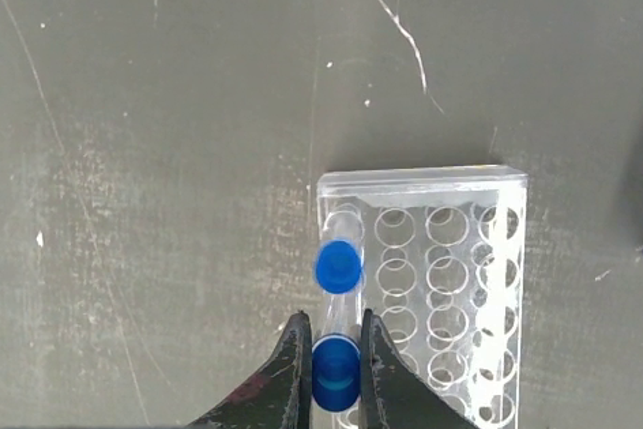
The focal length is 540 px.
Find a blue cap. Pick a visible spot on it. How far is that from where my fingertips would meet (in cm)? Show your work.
Where the fingertips would meet: at (342, 327), depth ≈ 14.9 cm
Blue cap: at (338, 263), depth ≈ 13.2 cm
Ahead = object depth − fingertip depth = 13.2 − 14.9 = -1.7 cm
Right of the fingertips ≈ 0.0 cm
Down from the fingertips ≈ -1.8 cm
Straight-line distance = √(ahead² + right² + down²) = √((-1.7)² + 0.0² + (-1.8)²) = 2.5 cm
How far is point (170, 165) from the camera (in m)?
0.225
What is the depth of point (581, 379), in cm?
24.6
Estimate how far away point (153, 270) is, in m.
0.237
